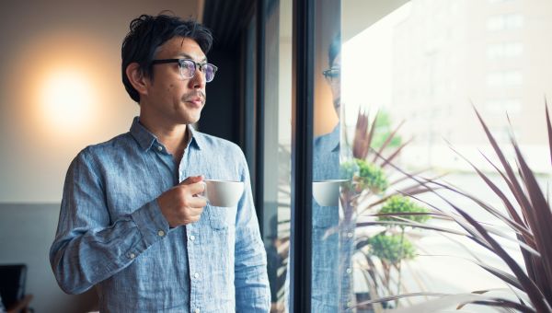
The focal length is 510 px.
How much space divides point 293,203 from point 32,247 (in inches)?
135

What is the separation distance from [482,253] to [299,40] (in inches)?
34.4

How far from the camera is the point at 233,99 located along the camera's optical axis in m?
4.07

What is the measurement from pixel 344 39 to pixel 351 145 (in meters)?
0.23

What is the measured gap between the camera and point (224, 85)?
13.4 ft

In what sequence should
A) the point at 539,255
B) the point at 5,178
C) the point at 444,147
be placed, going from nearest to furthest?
the point at 539,255 → the point at 444,147 → the point at 5,178

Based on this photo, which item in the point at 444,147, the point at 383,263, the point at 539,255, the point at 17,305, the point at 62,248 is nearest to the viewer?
the point at 539,255

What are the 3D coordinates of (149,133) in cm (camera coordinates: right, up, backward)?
(-28, 5, -114)

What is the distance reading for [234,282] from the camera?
47.9 inches

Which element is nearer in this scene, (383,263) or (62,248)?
(383,263)

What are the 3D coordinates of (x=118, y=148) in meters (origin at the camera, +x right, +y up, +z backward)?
(-0.36, 0.02, -1.15)

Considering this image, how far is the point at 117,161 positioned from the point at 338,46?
21.4 inches

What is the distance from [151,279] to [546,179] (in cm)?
83

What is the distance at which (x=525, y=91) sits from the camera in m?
0.47

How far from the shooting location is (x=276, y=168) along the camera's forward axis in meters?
2.04

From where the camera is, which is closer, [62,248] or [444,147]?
[444,147]

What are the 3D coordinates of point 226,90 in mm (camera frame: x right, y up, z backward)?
(-395, 528, -4082)

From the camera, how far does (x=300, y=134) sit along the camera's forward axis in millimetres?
1296

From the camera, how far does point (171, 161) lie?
1154 mm

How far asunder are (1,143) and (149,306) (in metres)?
3.55

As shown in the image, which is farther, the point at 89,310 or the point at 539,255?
the point at 89,310

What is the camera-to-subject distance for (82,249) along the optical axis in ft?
3.26

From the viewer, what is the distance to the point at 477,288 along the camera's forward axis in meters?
0.56
